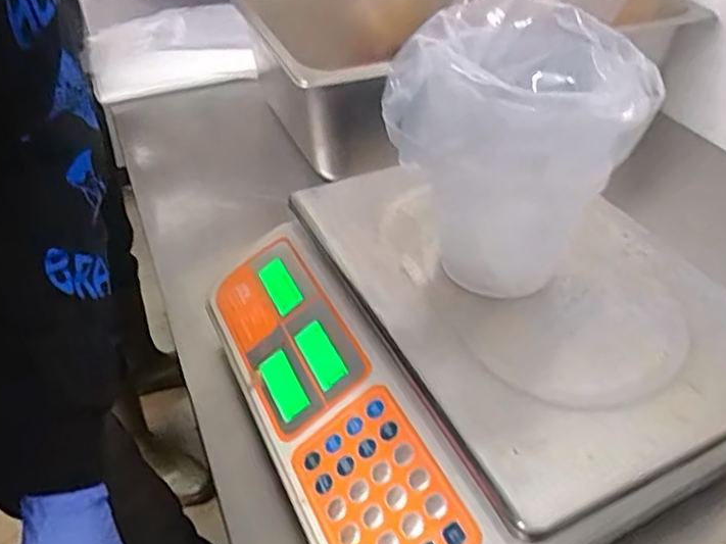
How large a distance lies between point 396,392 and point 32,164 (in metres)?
0.276

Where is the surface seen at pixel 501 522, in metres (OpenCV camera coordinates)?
(0.071, 0.128, 0.312)

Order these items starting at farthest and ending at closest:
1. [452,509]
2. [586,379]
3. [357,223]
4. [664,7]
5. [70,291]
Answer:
1. [664,7]
2. [357,223]
3. [70,291]
4. [586,379]
5. [452,509]

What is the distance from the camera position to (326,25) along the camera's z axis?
1000 millimetres

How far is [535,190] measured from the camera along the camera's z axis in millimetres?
344

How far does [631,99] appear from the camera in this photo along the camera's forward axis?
0.336m

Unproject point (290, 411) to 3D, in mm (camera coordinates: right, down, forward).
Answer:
(-49, 95, 421)

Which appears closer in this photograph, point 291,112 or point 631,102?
point 631,102

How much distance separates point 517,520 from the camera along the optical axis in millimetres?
298

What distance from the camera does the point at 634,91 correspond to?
1.101ft

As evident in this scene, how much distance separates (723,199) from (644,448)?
0.543m

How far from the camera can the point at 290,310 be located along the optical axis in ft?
1.532

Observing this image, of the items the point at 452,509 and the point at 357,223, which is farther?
the point at 357,223

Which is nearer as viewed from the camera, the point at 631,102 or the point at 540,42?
the point at 631,102

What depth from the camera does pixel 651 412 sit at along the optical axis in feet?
1.139

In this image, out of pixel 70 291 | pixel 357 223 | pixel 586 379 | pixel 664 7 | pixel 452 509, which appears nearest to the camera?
pixel 452 509

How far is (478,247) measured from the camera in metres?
0.387

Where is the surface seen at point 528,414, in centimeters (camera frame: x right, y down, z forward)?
(9.3, 8.1, 34.5)

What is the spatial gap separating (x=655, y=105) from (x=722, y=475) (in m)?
0.240

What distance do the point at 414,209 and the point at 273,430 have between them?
20.0 cm

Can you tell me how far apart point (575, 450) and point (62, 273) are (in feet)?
1.102

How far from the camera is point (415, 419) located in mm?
368

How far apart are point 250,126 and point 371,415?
54.9cm
